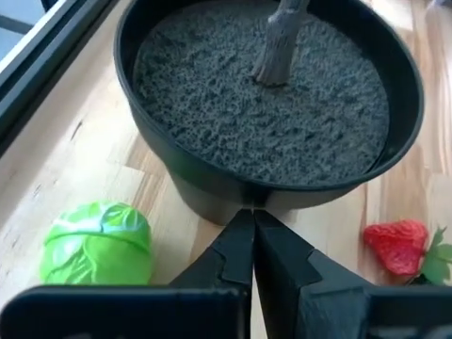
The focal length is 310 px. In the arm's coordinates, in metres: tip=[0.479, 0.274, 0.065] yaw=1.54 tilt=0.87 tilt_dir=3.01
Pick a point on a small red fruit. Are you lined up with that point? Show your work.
Small red fruit: at (395, 239)
Going straight down, the gripper lands at: (258, 225)
Offset right in the picture ≈ 0.092 m
Offset up in the picture ≈ 0.015 m (measured parallel to the ground, though from here the point appears below the landing spot)
Picture right, in the arm's axes = (cos(yaw), sin(yaw)) = (cos(1.54), sin(1.54)) = (0.031, 1.000)
Picture up, in the arm's axes = (-sin(yaw), cos(yaw)) = (-1.000, 0.031)
Move = offset right × picture right + offset up × picture up = 0.092 × (0.031, 1.000) + 0.015 × (-1.000, 0.031) = (-0.012, 0.092) m
Target = tip + move = (0.479, 0.274) + (-0.012, 0.092) = (0.467, 0.366) m
Distance to move = √((-0.012)² + 0.092²) = 0.093 m
Lined up (within 0.02 m)? 0.093 ≥ 0.02, so no
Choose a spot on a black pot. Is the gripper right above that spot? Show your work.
Black pot: at (193, 172)
Going straight down, the gripper lands at: (258, 225)
Offset right in the picture ≈ -0.024 m
Offset up in the picture ≈ 0.011 m
Picture right, in the arm's axes = (cos(yaw), sin(yaw)) = (cos(1.54), sin(1.54)) = (0.031, 1.000)
Picture up, in the arm's axes = (-sin(yaw), cos(yaw)) = (-1.000, 0.031)
Move = offset right × picture right + offset up × picture up = -0.024 × (0.031, 1.000) + 0.011 × (-1.000, 0.031) = (-0.012, -0.024) m
Target = tip + move = (0.479, 0.274) + (-0.012, -0.024) = (0.467, 0.250) m
Distance to move = √((-0.012)² + (-0.024)²) = 0.027 m
Lined up (within 0.02 m)? 0.027 ≥ 0.02, so no
